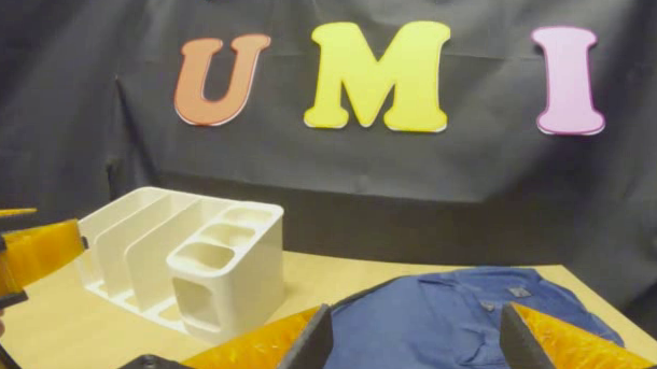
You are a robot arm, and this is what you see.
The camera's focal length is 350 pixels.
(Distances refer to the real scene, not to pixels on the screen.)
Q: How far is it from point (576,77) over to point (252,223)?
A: Estimated: 0.762 meters.
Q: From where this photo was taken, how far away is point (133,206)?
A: It's roughly 0.641 meters from the lens.
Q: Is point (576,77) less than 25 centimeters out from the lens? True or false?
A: False.
